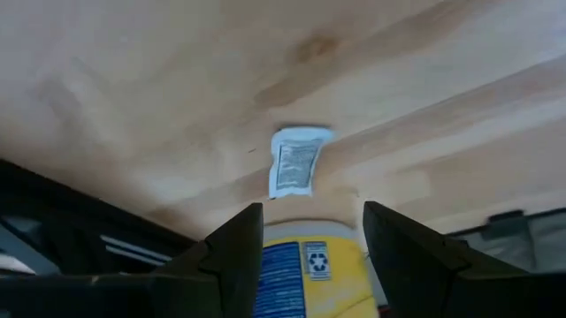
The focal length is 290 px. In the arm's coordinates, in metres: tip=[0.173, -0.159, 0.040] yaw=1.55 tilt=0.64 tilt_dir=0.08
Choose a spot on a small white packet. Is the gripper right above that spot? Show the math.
Small white packet: at (297, 141)
Spot straight below the gripper: (300, 123)
Gap right in the image ≈ -0.001 m
Gap up in the image ≈ -0.013 m
Image right, in the arm's axes = (cos(yaw), sin(yaw)) = (cos(1.55), sin(1.55)) = (0.021, 1.000)
Image up, in the arm's axes = (-sin(yaw), cos(yaw)) = (-1.000, 0.021)
Move = gap right × image right + gap up × image up = -0.001 × (0.021, 1.000) + (-0.013) × (-1.000, 0.021) = (0.013, -0.001) m
Target = tip + move = (0.173, -0.159) + (0.013, -0.001) = (0.186, -0.160) m
Length of the move = √(0.013² + (-0.001)²) = 0.013 m
Lined up (within 0.02 m)? 0.013 < 0.02, so yes
